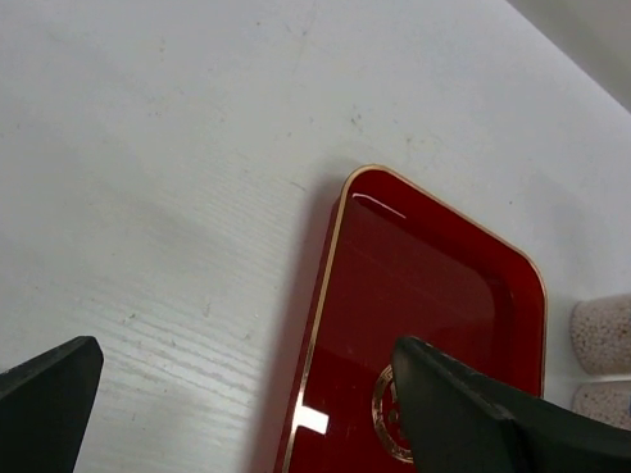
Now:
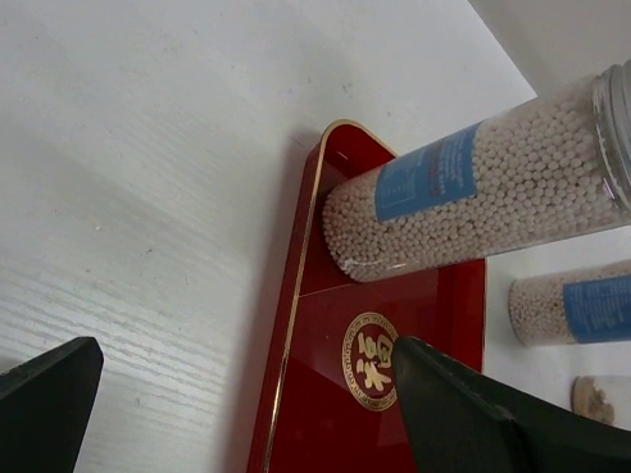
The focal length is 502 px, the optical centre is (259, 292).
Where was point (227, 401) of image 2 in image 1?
[242, 458]
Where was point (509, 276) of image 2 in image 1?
[573, 299]
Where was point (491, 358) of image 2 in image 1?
[552, 390]
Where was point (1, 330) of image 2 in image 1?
hidden
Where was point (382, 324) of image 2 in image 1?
hidden
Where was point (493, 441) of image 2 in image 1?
on the gripper
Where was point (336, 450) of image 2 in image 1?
out of view
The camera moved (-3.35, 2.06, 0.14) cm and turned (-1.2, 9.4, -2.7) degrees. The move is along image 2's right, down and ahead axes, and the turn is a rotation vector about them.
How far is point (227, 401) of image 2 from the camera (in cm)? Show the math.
Match in image 1: (242, 458)
Lens distortion: small
Without the rotation = (242, 458) rotated by (1.2, -9.4, 2.7) degrees = (151, 447)
Disparity in x = 151 − 227 = -76 px
Pixels from centre = 151 − 259 = -108 px
Depth = (focal length × move right − pixels from centre × move ahead) / disparity = (502 × (-3.35) − (-108) × 0.14) / (-76) = (-1681.7 − (-15.12)) / (-76) = -1666.58 / (-76) = 21.9 cm
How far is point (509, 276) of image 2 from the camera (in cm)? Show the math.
Match in image 1: (573, 299)
Lens distortion: small
Without the rotation = (573, 299) rotated by (1.2, -9.4, 2.7) degrees = (468, 300)
Disparity in x = 468 − 509 = -41 px
Pixels from centre = 468 − 259 = 209 px
Depth = (focal length × move right − pixels from centre × move ahead) / disparity = (502 × (-3.35) − 209 × 0.14) / (-41) = (-1681.7 − 29.26) / (-41) = -1710.96 / (-41) = 41.7 cm
